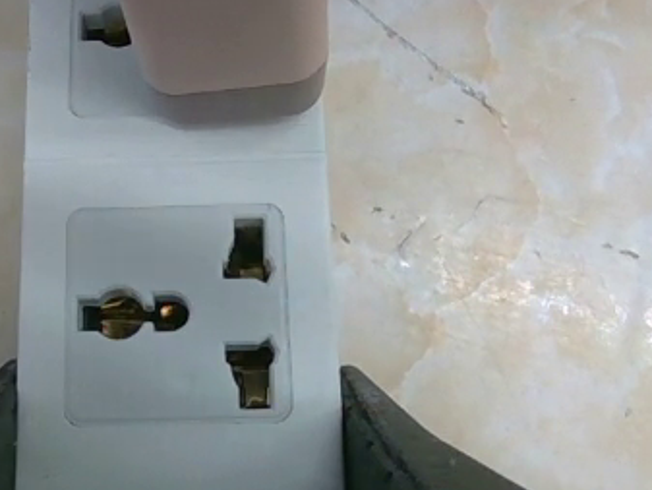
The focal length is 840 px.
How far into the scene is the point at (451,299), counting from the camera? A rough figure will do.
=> 16 centimetres from the camera.
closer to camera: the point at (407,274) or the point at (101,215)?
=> The point at (101,215), I think.
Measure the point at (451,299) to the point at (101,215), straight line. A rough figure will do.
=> Somewhere around 7 centimetres.
